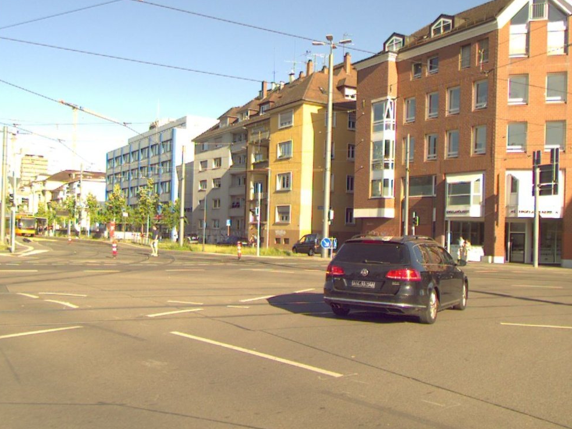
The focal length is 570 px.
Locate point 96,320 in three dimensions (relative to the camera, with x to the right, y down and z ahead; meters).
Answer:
(-2.86, 1.54, 8.36)

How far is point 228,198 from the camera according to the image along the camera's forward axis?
253 feet

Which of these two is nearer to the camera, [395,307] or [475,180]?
[395,307]

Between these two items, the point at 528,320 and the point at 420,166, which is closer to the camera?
the point at 528,320

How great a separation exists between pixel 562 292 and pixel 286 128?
1813 inches

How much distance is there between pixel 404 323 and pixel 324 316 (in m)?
1.28

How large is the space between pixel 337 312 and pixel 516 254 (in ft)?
137

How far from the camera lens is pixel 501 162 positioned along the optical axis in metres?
43.4

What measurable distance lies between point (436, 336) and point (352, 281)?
59.3 inches

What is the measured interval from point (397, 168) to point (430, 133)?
3820mm

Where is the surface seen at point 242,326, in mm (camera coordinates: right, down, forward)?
(-650, 1605, 8498)

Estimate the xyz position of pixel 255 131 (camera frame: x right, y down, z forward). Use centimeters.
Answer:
(-370, -922, 6669)

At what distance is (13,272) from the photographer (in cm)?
1527

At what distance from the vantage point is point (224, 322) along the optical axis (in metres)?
8.75

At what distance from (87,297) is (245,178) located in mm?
62183

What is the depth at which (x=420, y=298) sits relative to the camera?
970cm

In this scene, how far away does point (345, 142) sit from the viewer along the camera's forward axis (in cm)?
6344

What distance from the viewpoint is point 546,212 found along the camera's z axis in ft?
139

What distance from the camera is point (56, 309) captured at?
9.18 meters

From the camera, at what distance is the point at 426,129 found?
4839 cm

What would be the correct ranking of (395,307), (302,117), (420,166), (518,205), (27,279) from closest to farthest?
(395,307), (27,279), (518,205), (420,166), (302,117)

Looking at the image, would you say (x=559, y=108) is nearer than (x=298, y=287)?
No

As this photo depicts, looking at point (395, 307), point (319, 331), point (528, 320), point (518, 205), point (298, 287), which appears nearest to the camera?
point (319, 331)
